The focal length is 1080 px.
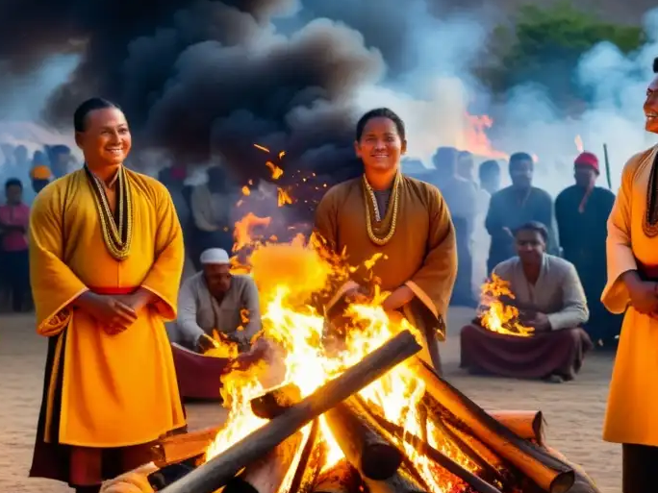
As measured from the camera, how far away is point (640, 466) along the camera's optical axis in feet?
17.4

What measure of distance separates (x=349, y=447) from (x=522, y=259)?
22.3 feet

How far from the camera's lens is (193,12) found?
51.9 ft

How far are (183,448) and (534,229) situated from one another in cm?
649

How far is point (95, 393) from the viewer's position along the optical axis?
5497 millimetres

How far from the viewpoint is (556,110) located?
918 inches

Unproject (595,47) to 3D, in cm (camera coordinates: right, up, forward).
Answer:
(582, 434, 2346)

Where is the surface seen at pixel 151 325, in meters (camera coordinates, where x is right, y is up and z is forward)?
(-0.92, -0.41, 5.67)

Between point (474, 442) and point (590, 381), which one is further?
point (590, 381)

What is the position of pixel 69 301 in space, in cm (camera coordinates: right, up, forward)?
(-129, -27, 541)

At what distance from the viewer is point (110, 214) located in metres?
5.59

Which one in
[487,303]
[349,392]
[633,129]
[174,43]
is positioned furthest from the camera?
[633,129]

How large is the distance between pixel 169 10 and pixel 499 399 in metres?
9.85

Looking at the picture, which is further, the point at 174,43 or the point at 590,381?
the point at 174,43

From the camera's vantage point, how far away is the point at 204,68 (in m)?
13.5

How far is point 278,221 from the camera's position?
467 inches

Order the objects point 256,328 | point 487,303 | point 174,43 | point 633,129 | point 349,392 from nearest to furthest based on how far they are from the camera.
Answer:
point 349,392
point 256,328
point 487,303
point 174,43
point 633,129

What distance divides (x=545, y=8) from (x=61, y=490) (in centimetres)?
2026

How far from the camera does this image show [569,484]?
488 cm

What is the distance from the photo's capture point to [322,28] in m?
15.0

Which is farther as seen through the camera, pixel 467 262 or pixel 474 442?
pixel 467 262

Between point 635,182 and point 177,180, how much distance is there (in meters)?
10.9

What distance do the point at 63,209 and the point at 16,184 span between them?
12.7 m
